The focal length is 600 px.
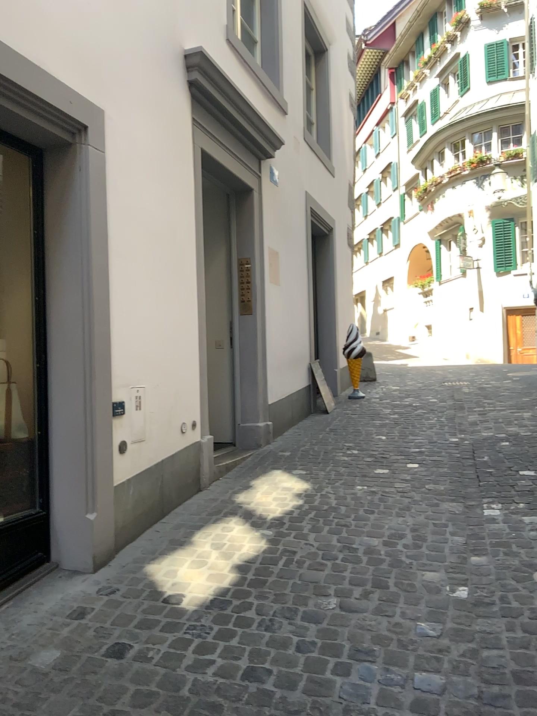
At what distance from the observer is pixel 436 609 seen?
7.79 ft

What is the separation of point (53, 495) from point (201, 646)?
115 centimetres

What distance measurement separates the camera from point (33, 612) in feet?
8.09

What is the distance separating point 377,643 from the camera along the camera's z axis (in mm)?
2164

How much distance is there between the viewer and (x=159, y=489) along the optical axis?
3.54 metres

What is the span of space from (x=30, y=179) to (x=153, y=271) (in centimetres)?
82

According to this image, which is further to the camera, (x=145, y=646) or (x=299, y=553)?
(x=299, y=553)

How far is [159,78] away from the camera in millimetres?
3678

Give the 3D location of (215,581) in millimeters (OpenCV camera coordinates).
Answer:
(-242, 1008, 2668)

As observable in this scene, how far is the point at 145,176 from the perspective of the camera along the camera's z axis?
3.48 metres

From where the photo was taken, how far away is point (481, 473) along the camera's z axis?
13.5 ft

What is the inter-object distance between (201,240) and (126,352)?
142 centimetres

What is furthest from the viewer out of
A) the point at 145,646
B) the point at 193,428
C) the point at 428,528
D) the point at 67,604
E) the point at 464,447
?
the point at 464,447

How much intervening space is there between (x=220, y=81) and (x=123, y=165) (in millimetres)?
1633

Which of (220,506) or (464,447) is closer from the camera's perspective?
(220,506)

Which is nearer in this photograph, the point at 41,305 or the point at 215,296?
the point at 41,305

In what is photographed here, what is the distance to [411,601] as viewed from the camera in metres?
2.44

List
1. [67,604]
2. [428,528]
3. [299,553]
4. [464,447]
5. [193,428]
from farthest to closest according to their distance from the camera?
1. [464,447]
2. [193,428]
3. [428,528]
4. [299,553]
5. [67,604]

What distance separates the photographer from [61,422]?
114 inches

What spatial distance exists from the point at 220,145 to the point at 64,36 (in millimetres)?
1955

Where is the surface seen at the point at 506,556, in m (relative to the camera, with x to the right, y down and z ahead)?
(1.11, 0.94, 2.81)

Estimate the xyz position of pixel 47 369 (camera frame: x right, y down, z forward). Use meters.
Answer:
(-1.10, 0.07, 2.95)

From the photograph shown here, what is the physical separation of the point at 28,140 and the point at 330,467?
292 centimetres
